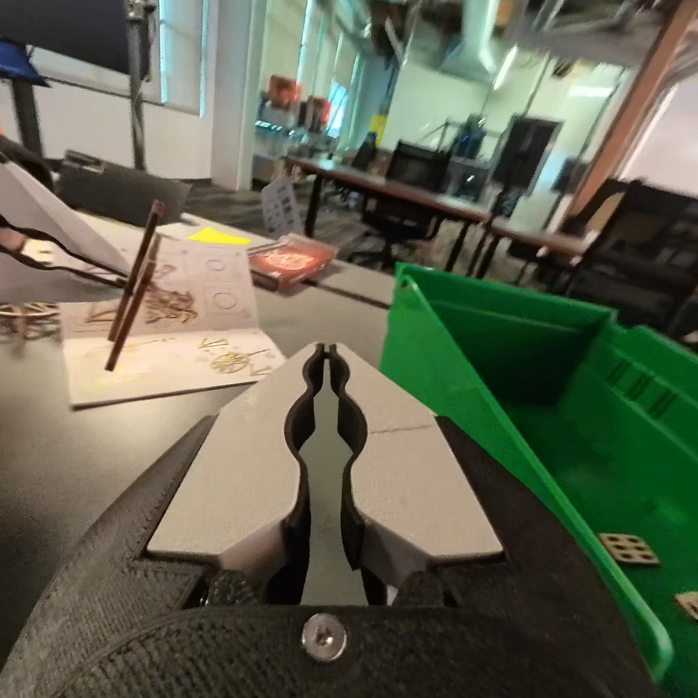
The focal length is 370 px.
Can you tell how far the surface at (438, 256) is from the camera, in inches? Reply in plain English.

Relative to the camera, the surface at (438, 256) sits at a depth of 183.2 inches.

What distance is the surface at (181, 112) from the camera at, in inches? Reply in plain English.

In this image, the depth of the surface at (181, 112) is roughly 172.3 inches.

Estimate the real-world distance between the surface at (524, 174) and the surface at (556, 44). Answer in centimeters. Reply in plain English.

In the real scene, the surface at (524, 174) and the surface at (556, 44) are separated by 430.9 centimeters, point to point.

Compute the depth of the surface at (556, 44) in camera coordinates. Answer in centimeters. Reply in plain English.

The surface at (556, 44) has a depth from the camera of 482.2 centimeters.

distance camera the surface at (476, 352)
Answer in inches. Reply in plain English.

From the viewpoint of this photo, the surface at (476, 352) is 14.0 inches away.

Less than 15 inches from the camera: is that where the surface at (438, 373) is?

yes

